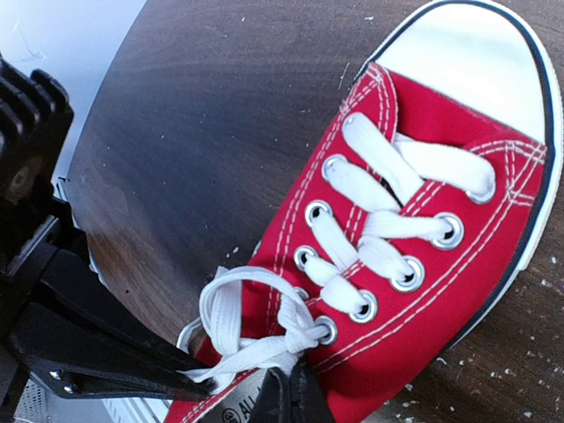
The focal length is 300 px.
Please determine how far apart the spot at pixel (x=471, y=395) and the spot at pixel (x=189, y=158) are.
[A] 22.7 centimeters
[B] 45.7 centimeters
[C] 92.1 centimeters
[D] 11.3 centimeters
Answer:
A
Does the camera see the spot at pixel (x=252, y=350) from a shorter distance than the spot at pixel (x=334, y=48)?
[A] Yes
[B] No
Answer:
A
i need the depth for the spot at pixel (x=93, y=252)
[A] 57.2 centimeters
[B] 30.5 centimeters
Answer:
B
